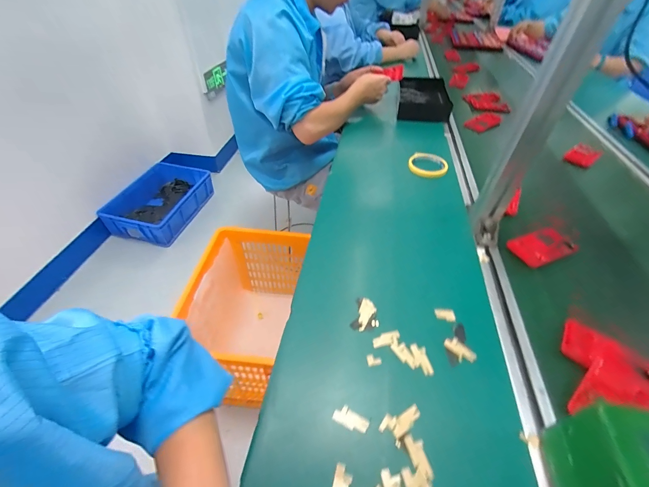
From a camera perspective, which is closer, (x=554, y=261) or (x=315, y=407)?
(x=315, y=407)

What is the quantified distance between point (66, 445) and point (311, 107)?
783 millimetres

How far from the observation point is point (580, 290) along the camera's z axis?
46.1 centimetres

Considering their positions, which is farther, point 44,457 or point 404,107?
point 404,107

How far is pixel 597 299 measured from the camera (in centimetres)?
44.8

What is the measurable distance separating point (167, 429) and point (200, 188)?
62.94 inches

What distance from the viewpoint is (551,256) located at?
0.51 m

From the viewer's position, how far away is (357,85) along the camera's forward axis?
854 mm

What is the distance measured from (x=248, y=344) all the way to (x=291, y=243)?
435mm

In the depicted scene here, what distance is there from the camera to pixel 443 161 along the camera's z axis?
28.05 inches

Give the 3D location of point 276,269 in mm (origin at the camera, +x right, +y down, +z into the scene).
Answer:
(-191, 101, 1156)

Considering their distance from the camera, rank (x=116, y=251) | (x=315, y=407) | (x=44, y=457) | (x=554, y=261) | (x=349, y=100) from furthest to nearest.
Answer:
(x=116, y=251), (x=349, y=100), (x=554, y=261), (x=315, y=407), (x=44, y=457)

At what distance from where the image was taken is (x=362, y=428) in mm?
336

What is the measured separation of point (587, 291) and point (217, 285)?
38.64 inches

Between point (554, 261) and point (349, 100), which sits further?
point (349, 100)

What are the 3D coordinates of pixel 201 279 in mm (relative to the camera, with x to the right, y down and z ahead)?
(-387, 114, 921)

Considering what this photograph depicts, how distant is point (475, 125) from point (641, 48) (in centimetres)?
122.0

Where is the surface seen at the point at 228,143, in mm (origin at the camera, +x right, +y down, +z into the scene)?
(-631, -661, 1932)

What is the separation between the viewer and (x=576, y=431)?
10.84 inches

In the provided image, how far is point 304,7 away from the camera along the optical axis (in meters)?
0.78

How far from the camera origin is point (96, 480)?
186 mm

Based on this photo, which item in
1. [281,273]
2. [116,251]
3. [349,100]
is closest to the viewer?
[349,100]

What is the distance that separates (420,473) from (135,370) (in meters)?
0.30
